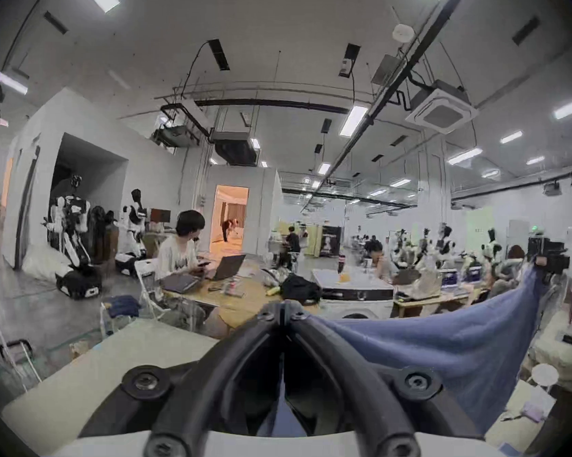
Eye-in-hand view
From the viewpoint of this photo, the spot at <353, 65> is 334 centimetres away.
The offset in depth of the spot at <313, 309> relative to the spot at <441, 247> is -224 centimetres.
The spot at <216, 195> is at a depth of 597 centimetres.
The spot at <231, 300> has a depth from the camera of 110 centimetres.
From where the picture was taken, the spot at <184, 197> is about 535 centimetres away.
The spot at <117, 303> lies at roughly 106 centimetres from the camera.
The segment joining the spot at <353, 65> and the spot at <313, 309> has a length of 511 centimetres.
